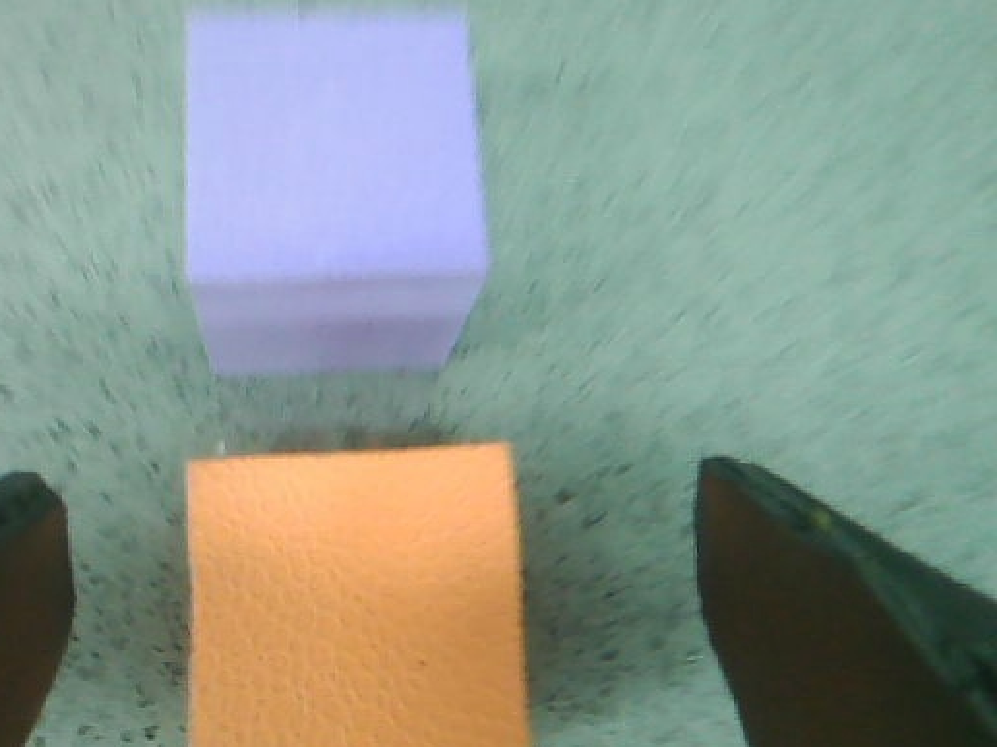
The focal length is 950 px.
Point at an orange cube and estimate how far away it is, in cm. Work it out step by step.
Location: (359, 670)
Endpoints: (193, 640), (521, 622)
Size in the image = √((521 − 193)² + (640 − 622)²) = 328 px
Actual size ≈ 5.6 cm
Distance from the camera = focal length × actual size ÷ size in the image = 950 × 5.6 ÷ 328 = 16.2 cm
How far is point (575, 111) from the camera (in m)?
0.27
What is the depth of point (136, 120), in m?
0.26
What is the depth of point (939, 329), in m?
0.26
